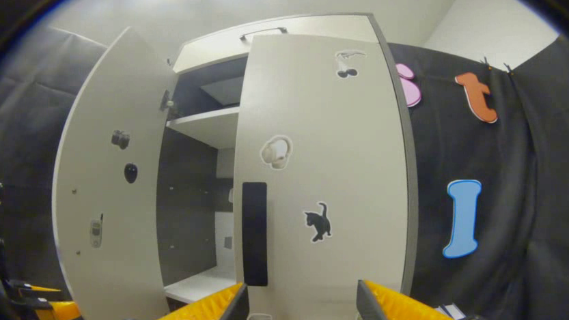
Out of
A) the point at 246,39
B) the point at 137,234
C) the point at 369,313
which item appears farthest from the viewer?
the point at 246,39

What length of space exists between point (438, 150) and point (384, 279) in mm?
576

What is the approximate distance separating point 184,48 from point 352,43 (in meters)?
0.485

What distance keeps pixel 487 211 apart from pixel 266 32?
3.122 ft

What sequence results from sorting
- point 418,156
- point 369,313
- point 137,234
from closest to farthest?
1. point 369,313
2. point 137,234
3. point 418,156

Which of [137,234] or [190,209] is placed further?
[190,209]

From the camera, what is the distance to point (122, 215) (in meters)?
0.317

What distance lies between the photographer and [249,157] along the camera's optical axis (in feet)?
1.012

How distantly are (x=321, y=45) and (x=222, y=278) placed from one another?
2.286ft

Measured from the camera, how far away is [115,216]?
0.299 metres

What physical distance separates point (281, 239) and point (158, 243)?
0.332 metres

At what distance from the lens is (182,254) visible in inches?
19.09

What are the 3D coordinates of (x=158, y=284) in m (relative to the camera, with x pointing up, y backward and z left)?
(-0.295, -0.354, 0.293)

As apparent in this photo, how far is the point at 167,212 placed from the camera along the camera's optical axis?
1.523ft

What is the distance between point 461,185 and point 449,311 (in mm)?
474

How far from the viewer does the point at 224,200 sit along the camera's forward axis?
678 mm

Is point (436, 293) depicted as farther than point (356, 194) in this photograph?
Yes

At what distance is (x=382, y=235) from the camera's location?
27.9cm

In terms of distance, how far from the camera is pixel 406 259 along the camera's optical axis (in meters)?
0.268

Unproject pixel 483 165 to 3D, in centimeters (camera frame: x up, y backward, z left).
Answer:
(1.8, -55.1, -71.3)

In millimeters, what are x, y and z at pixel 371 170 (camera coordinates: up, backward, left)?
(-14, -305, -129)

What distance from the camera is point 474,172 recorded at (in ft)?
1.840

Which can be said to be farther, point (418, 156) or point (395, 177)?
point (418, 156)
